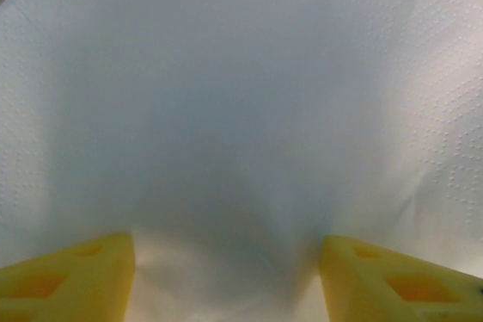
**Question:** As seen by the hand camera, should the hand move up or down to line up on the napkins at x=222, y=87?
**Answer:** up

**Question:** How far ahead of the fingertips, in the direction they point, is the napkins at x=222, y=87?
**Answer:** around 1.1 cm

